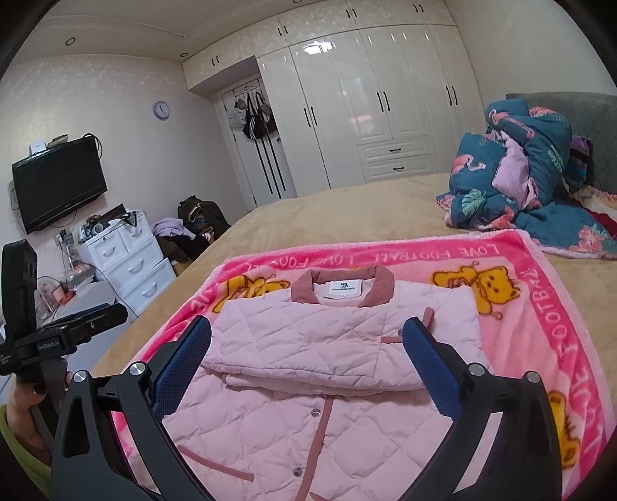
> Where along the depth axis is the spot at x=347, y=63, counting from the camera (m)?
Roughly 1.86 meters
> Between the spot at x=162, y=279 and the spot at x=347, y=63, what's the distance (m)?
Roughly 2.68 meters
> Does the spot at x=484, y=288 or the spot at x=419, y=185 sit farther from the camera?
The spot at x=419, y=185
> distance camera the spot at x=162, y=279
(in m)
Roughly 1.52 meters
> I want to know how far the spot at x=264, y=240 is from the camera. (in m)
Roughly 1.08 meters
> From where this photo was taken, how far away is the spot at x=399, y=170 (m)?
Roughly 2.34 meters
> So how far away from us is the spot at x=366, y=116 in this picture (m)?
Roughly 2.13 meters
